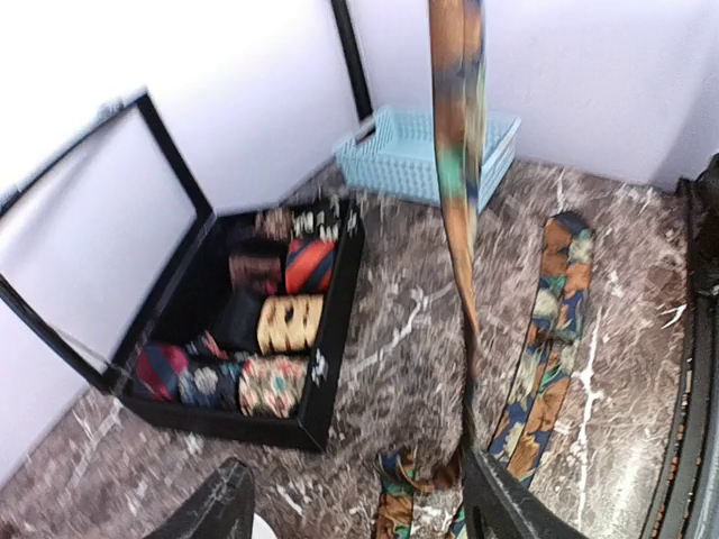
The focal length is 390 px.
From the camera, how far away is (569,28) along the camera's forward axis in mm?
504

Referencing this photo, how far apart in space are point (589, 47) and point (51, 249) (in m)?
0.890

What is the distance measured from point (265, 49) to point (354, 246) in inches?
16.96

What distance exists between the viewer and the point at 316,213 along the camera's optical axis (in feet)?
1.738

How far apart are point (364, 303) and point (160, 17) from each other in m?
0.534

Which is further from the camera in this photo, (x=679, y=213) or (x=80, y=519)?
(x=679, y=213)

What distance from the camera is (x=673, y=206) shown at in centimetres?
48.2

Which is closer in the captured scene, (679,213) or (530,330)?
(530,330)

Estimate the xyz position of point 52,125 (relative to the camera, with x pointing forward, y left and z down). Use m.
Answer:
(0.385, 0.401, -0.196)

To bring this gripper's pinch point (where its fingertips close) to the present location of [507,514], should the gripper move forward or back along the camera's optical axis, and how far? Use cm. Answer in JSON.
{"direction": "back", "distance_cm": 3.2}

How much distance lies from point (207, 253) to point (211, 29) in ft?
1.244

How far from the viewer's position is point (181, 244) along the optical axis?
0.557 metres

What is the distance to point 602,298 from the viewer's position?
41.1 centimetres

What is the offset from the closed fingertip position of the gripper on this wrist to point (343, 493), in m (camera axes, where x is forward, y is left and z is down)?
(0.238, 0.009, 0.161)

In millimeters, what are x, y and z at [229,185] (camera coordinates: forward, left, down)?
(669, 219, -155)

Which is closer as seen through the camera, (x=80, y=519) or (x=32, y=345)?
(x=80, y=519)

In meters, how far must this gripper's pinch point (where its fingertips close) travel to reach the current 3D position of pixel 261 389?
0.288

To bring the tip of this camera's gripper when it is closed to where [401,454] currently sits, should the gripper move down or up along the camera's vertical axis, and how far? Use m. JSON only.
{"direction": "down", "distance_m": 0.126}

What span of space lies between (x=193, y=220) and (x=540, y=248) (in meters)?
0.539

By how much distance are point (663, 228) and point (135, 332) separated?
77.2 centimetres

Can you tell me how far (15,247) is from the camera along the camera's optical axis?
1.165 feet

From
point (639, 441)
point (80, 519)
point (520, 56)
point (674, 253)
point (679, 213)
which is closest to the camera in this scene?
point (639, 441)

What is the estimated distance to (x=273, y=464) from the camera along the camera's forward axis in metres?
0.367

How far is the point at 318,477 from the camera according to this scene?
34.8 centimetres

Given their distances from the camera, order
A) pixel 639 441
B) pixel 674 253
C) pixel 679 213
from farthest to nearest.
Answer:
pixel 679 213 > pixel 674 253 > pixel 639 441

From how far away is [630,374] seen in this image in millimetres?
331

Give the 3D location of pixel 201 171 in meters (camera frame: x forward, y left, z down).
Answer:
(0.610, 0.253, -0.170)
